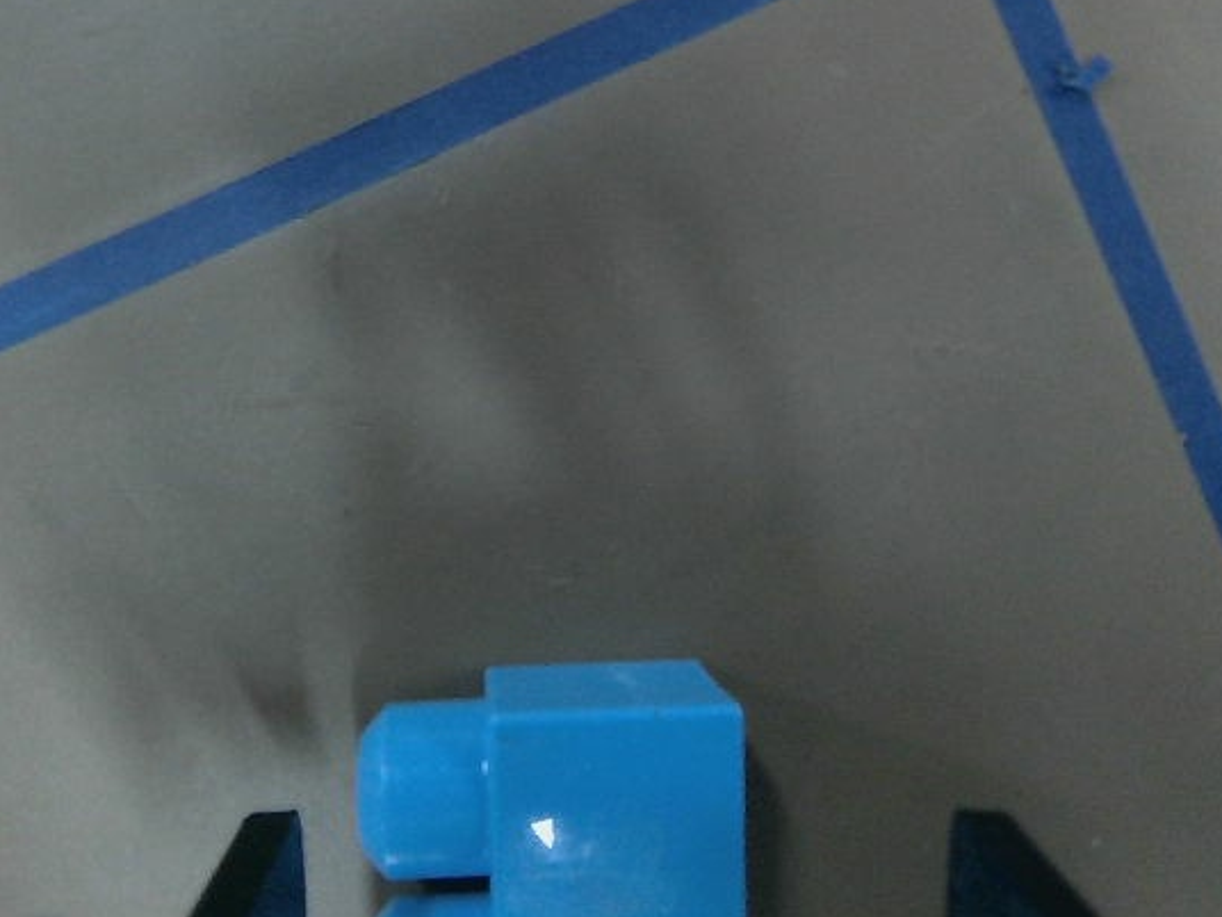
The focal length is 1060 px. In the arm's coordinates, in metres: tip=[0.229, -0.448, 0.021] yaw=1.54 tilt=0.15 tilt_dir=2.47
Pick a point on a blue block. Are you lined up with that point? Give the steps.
Blue block: at (582, 788)
Going straight down, the gripper lands at: (632, 830)
Error right in the picture ≈ -0.008 m
Error up in the picture ≈ 0.009 m
Picture right, in the arm's axes = (cos(yaw), sin(yaw)) = (cos(1.54), sin(1.54)) = (0.031, 1.000)
Picture up, in the arm's axes = (-sin(yaw), cos(yaw)) = (-1.000, 0.031)
Move = error right · picture right + error up · picture up = -0.008 · (0.031, 1.000) + 0.009 · (-1.000, 0.031) = (-0.009, -0.008) m
New position = tip + move = (0.229, -0.448) + (-0.009, -0.008) = (0.220, -0.456) m
Length of the move = √((-0.009)² + (-0.008)²) = 0.012 m
Lined up (within 0.02 m)? 0.012 < 0.02, so yes
